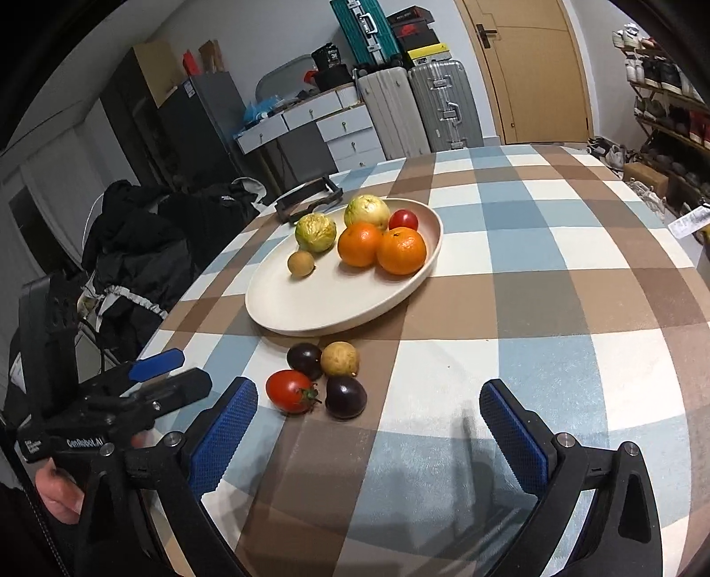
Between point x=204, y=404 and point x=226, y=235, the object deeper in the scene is point x=226, y=235.
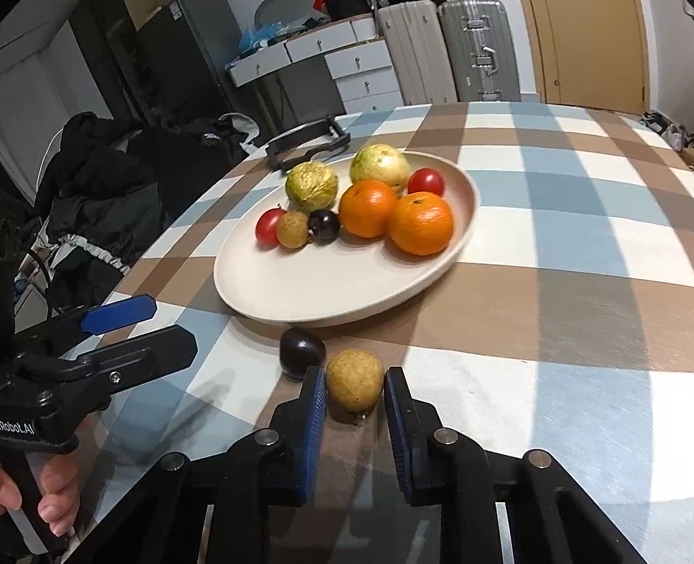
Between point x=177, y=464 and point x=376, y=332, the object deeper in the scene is point x=376, y=332.
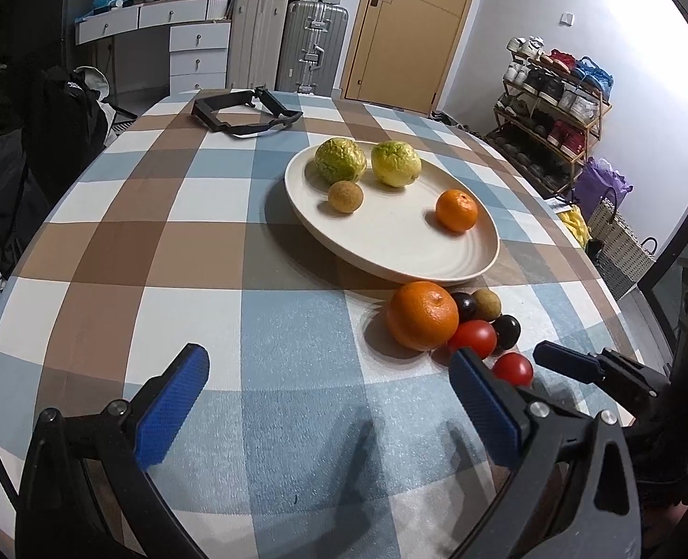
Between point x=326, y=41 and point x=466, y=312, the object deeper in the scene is point x=326, y=41.
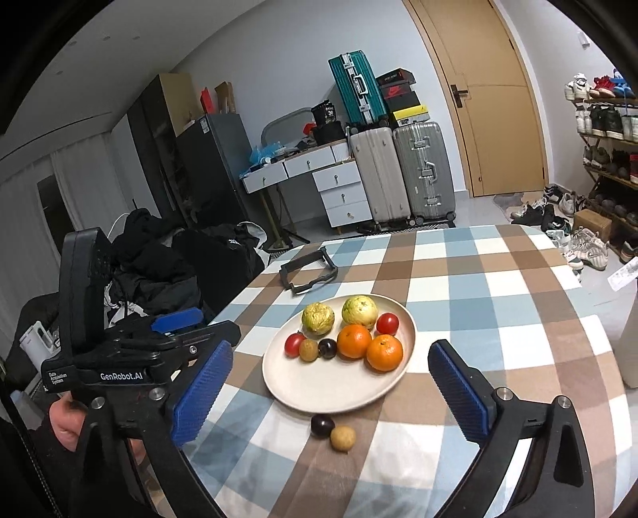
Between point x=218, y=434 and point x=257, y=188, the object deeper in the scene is point x=257, y=188.
